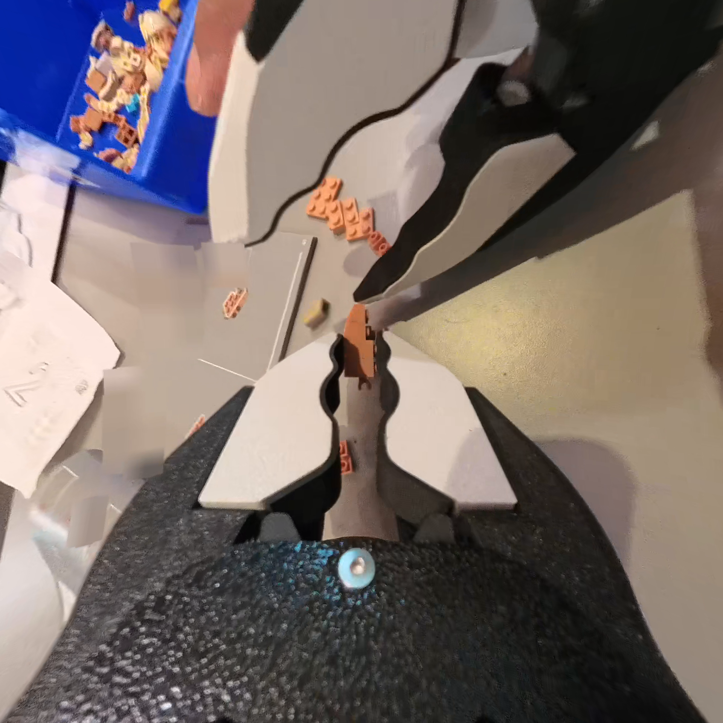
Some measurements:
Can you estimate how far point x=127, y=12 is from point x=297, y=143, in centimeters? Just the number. 41.0
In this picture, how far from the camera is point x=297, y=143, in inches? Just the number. 2.8
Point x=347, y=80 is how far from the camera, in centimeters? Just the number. 6.4
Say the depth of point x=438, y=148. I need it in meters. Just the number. 0.156
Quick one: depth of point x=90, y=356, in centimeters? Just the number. 25.6
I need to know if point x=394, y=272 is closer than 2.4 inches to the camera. No
